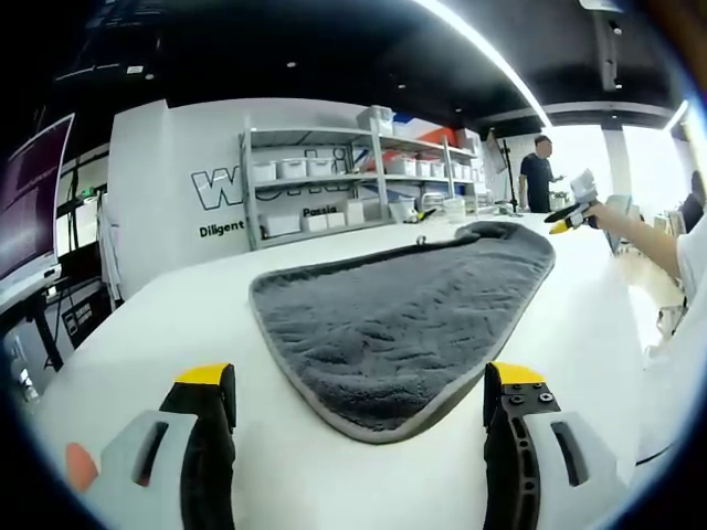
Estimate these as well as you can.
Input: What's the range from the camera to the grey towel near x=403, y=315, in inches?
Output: 8.9 inches.
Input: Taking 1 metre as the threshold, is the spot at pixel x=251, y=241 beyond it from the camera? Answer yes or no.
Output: Yes
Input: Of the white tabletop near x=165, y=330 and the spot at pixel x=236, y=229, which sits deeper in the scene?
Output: Probably the spot at pixel x=236, y=229.
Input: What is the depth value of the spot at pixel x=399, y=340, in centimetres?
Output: Roughly 18.3 centimetres from the viewpoint.
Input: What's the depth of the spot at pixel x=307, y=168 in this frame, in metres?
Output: Looks like 2.372 metres.
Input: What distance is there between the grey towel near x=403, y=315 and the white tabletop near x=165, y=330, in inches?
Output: Straight line: 12.7 inches.
